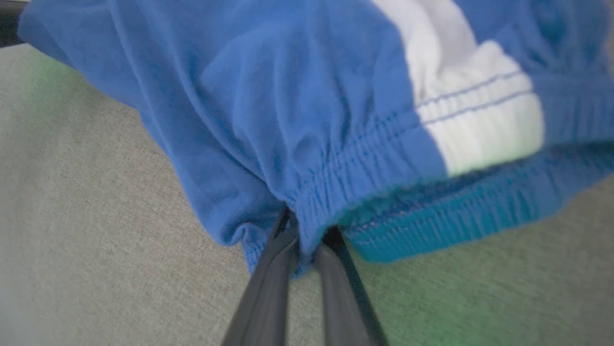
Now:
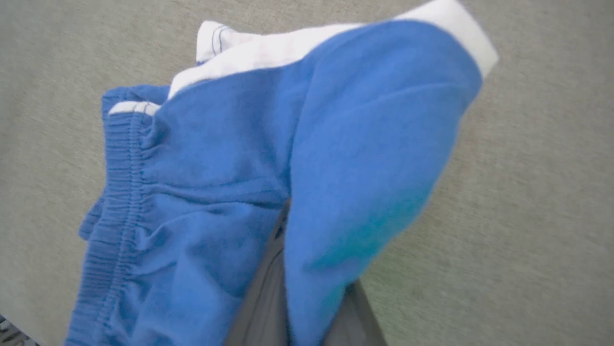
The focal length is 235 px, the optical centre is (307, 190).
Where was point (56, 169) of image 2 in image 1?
[72, 214]
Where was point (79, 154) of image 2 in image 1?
[93, 198]
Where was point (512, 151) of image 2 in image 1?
out of view
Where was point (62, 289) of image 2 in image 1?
out of view
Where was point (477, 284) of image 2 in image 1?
out of view
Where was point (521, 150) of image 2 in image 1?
out of view
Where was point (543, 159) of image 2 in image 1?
out of view
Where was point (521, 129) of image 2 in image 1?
out of view
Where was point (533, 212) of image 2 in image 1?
out of view
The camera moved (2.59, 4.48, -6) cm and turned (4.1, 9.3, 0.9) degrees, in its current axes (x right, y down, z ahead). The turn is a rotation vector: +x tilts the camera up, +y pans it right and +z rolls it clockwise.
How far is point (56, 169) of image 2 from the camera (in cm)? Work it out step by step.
Same point in image 1: (72, 214)
Lens distortion: too large to triangulate
Depth by eye ≈ 17.9 cm
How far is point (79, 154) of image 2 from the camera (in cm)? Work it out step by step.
Same point in image 1: (93, 198)
Lens distortion: too large to triangulate
Depth by eye ≈ 17.5 cm
